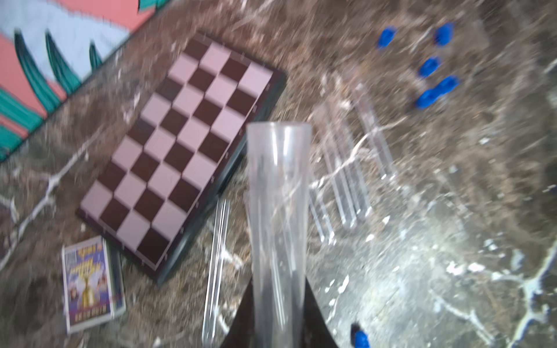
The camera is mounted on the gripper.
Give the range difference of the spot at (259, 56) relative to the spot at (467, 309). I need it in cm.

8

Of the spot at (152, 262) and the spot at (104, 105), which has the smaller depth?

spot at (152, 262)

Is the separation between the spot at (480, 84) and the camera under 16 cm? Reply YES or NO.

NO

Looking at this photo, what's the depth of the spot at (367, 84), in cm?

26

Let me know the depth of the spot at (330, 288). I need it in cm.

22

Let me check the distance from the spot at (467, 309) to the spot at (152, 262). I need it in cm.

34

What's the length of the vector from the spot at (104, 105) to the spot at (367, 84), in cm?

39

